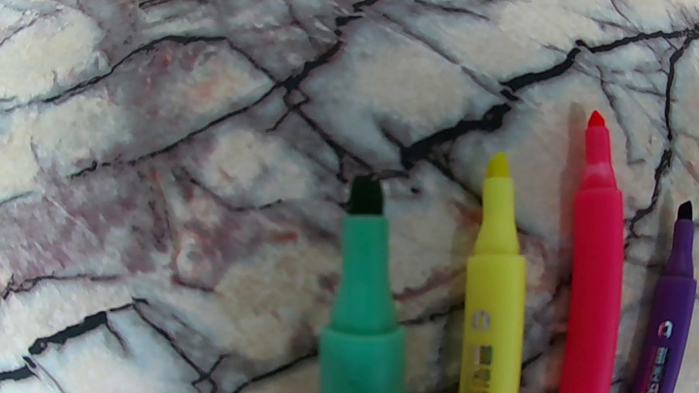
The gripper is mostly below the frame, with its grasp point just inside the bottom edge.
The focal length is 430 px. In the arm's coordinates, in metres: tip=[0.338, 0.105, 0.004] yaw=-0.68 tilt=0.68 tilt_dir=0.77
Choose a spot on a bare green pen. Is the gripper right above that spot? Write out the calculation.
Bare green pen: at (362, 300)
Spot straight below the gripper: (373, 384)
Gap right in the picture ≈ -0.005 m
Gap up in the picture ≈ 0.024 m
Picture right, in the arm's axes = (cos(yaw), sin(yaw)) = (cos(-0.68), sin(-0.68)) = (0.778, -0.629)
Picture up, in the arm's axes = (-sin(yaw), cos(yaw)) = (0.629, 0.778)
Move = gap right × picture right + gap up × picture up = -0.005 × (0.778, -0.629) + 0.024 × (0.629, 0.778) = (0.011, 0.022) m
Goal = tip + move = (0.338, 0.105) + (0.011, 0.022) = (0.349, 0.127) m
Distance to move = √(0.011² + 0.022²) = 0.025 m
Lined up (within 0.02 m)? 0.025 ≥ 0.02, so no
